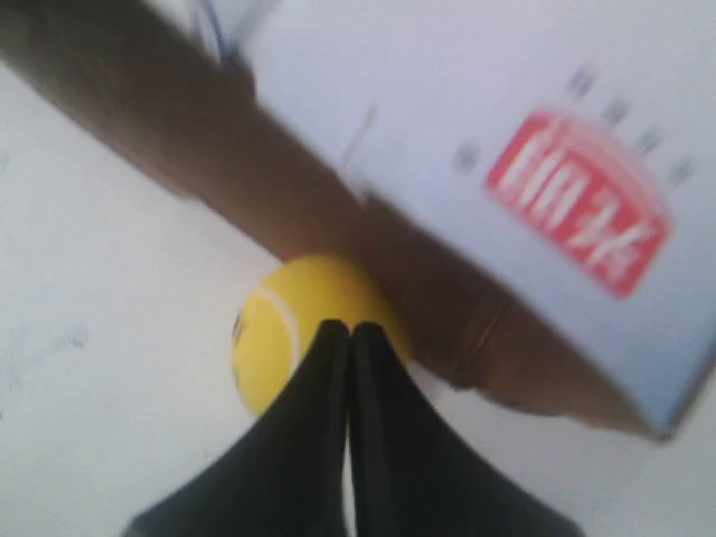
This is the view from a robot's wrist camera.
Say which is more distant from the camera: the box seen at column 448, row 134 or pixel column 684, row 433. pixel column 684, row 433
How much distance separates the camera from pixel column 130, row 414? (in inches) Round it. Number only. 8
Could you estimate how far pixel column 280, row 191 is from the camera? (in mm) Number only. 224
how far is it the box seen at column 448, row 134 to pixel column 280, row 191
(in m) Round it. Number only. 0.14
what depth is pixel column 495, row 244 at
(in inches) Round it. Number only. 4
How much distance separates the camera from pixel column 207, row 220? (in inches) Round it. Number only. 9
